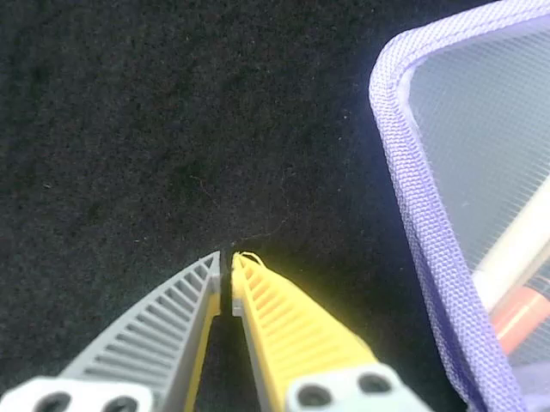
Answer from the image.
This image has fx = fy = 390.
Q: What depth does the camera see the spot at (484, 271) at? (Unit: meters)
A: Around 0.130 m
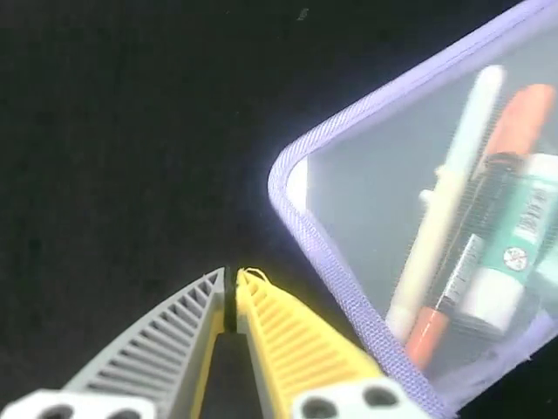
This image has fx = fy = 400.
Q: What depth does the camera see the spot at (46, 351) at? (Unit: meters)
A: Around 0.170 m
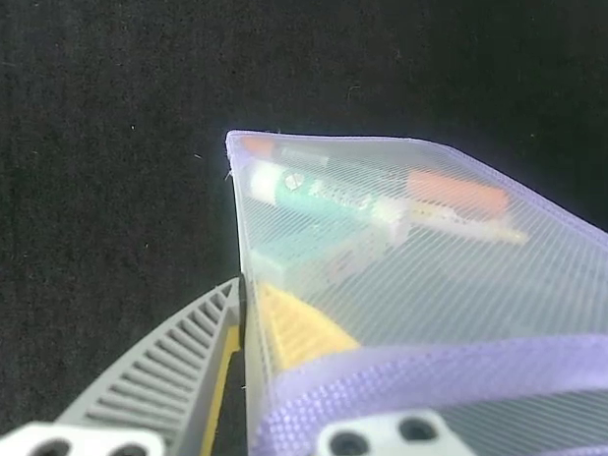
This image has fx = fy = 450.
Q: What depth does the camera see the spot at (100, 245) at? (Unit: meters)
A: Around 0.256 m
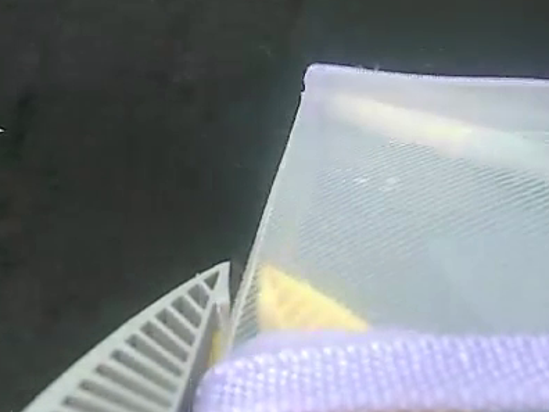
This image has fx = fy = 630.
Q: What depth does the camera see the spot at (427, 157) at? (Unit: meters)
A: Around 0.214 m
